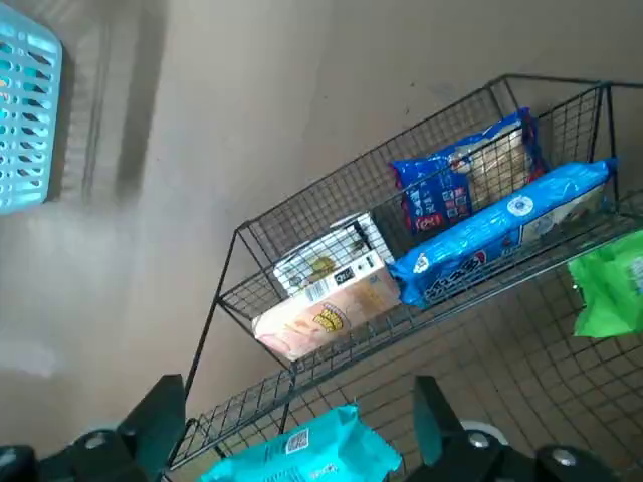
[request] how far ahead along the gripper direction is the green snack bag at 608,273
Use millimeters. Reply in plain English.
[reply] 42 mm in the pointing direction.
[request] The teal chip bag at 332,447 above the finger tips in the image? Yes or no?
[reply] No.
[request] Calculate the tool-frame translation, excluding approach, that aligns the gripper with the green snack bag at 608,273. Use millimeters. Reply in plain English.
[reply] Aligning the claw with the green snack bag at 608,273 in the gripper's frame takes 151 mm right and 35 mm up.
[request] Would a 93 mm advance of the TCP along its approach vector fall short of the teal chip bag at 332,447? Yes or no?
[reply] no
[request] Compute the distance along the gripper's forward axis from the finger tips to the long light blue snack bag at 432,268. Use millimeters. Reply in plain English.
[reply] The long light blue snack bag at 432,268: 229 mm.
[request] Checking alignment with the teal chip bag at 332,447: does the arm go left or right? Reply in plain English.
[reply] Right, that's it.
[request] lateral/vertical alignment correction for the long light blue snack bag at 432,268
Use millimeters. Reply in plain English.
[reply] About 115 mm right and 3 mm up.
